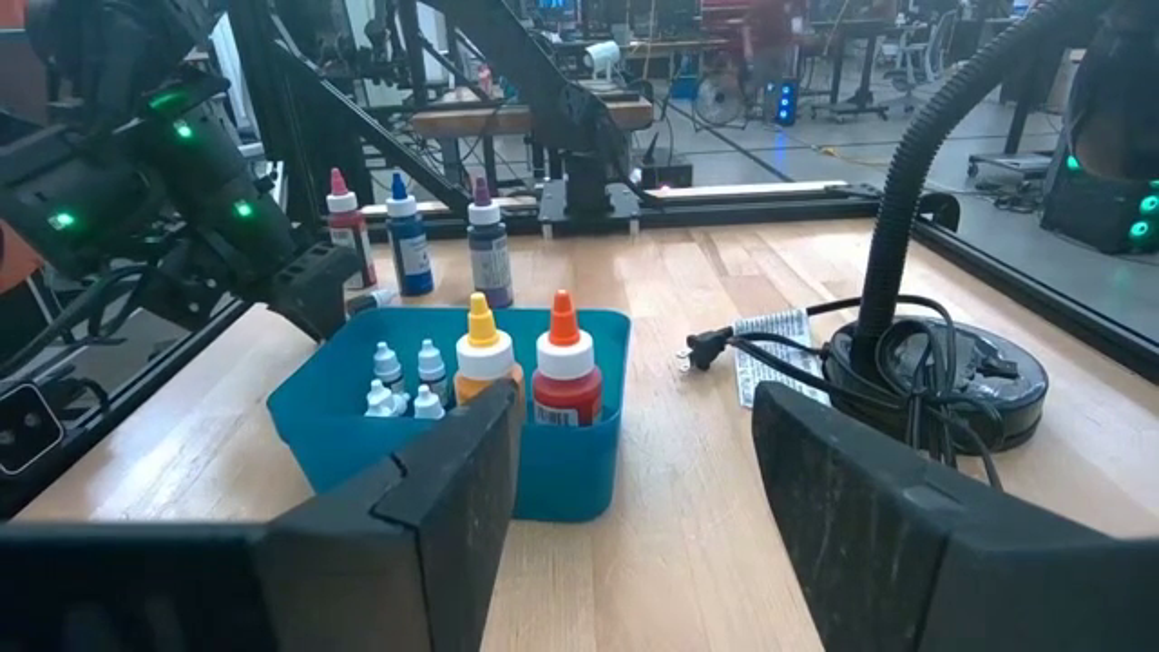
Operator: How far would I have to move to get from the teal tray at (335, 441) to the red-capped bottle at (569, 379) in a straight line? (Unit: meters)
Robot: 0.119
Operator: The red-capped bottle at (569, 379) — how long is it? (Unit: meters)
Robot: 0.062
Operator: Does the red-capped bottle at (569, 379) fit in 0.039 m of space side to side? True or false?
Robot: true
